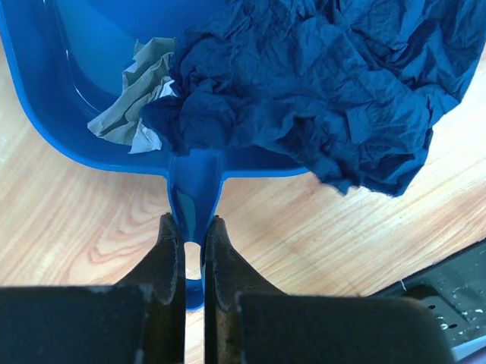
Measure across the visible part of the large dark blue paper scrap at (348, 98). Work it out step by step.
True span ≈ 9.0 cm
Edges: (162, 98), (462, 98)
Span in the image = 462 - 162 = 300 px
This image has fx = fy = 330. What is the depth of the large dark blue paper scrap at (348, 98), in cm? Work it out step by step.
Depth = focal length · true span / span in the image = 330 · 9.0 / 300 = 9.9 cm
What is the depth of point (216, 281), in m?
0.08
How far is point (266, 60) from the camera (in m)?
0.09
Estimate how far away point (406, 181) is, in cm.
9.9
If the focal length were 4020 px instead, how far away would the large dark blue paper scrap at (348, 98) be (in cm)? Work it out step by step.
Depth = focal length · true span / span in the image = 4020 · 9.0 / 300 = 120.6 cm
